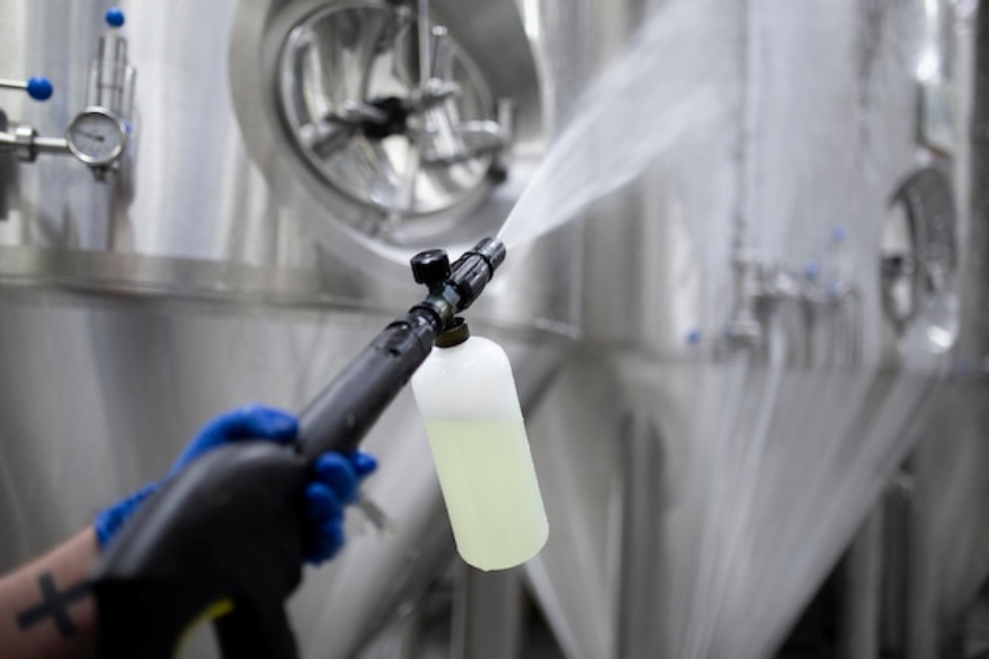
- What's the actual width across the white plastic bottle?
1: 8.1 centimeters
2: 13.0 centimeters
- 1
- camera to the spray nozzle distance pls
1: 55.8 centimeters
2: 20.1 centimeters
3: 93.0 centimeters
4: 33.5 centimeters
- 3
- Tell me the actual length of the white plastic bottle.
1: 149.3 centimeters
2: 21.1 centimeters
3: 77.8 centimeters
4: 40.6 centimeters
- 2
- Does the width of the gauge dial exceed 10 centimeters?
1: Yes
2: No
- 2
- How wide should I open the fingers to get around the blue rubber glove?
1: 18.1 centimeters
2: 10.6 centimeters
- 2
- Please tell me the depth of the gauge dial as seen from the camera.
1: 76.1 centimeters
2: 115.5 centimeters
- 2
